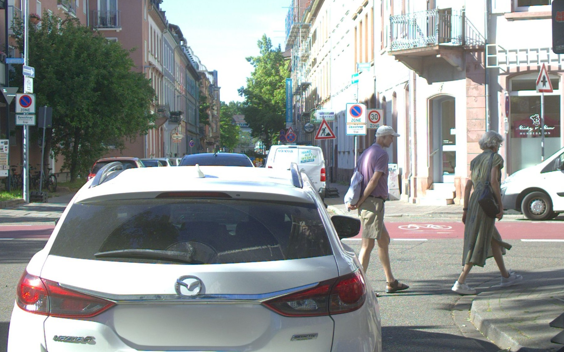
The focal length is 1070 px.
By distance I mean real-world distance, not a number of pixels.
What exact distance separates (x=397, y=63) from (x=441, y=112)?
6911 mm

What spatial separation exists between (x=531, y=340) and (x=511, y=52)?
20.9m

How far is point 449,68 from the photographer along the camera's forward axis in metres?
29.5

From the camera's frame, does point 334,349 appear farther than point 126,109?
No

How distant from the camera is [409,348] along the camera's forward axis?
856 centimetres

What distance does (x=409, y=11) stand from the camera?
32.7 meters

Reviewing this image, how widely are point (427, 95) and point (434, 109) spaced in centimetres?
45

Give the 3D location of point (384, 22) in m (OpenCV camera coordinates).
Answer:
(3.73, -5.57, 39.08)

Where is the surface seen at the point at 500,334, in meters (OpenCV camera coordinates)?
(1.82, 1.32, 8.92)

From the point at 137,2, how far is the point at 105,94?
27594 millimetres

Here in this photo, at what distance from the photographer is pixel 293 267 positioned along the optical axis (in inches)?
181

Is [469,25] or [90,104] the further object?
[90,104]

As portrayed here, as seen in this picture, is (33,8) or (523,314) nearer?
(523,314)

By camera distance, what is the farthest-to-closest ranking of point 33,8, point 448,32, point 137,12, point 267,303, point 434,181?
1. point 137,12
2. point 33,8
3. point 434,181
4. point 448,32
5. point 267,303

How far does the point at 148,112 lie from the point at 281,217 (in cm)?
3902

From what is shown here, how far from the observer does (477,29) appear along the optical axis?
2853cm

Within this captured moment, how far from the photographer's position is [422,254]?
15.7 meters

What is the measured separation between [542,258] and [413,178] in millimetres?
17849

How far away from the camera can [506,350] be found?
8461 millimetres

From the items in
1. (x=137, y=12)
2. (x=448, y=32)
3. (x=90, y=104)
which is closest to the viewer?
(x=448, y=32)

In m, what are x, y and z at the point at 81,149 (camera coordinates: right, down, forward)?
(-9.44, -1.23, 50.35)

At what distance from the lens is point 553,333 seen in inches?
335

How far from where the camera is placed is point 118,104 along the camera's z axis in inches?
1689
